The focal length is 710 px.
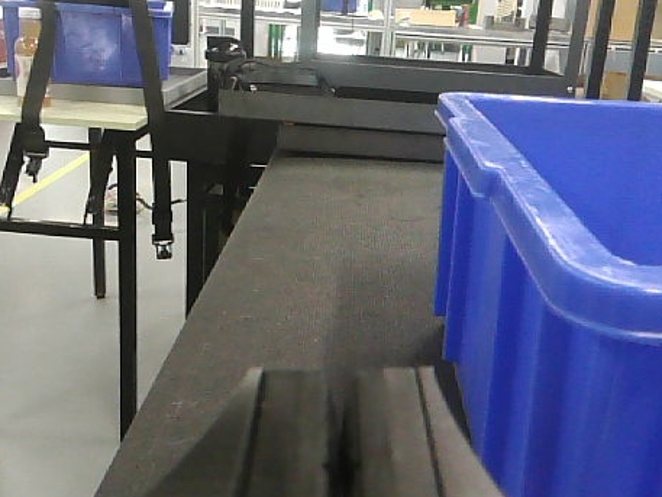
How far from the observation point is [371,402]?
0.095 m

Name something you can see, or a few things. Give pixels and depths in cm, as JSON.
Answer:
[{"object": "table", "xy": [55, 110], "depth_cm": 144.0}, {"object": "conveyor", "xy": [332, 239], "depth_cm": 71.7}, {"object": "blue bin", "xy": [635, 325], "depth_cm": 18.7}]

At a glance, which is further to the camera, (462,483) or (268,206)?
(268,206)

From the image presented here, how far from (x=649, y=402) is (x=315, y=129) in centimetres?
85.2

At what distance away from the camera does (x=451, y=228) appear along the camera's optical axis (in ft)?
1.566

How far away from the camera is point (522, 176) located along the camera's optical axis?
27.8 cm

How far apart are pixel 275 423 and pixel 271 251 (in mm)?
594

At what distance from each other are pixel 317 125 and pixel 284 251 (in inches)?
15.19

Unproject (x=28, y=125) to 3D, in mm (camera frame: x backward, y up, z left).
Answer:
(-1374, 239, 586)

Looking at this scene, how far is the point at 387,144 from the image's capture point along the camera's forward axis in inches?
40.53

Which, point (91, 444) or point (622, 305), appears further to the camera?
point (91, 444)

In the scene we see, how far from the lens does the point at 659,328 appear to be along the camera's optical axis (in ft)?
0.607

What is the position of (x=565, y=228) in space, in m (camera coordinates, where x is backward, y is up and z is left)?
(-0.224, 0.006, -0.073)

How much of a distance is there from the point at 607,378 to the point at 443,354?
0.901ft

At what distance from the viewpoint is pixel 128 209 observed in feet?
4.666

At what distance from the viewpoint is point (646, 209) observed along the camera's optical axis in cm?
50.8

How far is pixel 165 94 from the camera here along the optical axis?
1521mm

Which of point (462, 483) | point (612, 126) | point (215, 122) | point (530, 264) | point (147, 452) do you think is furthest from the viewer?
point (215, 122)
